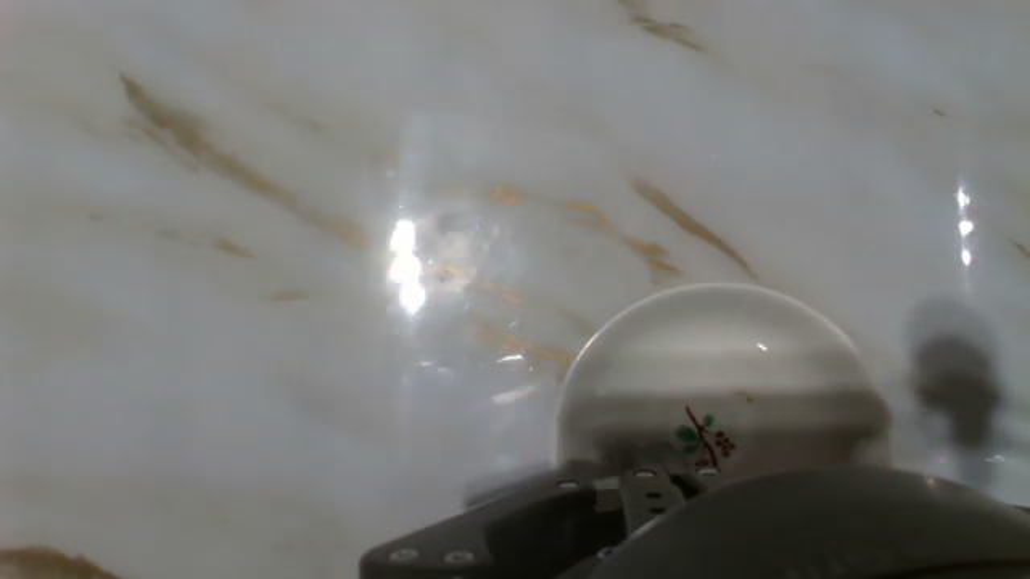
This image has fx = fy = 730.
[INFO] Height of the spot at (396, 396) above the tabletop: 0 mm
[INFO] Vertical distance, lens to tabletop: 237 mm
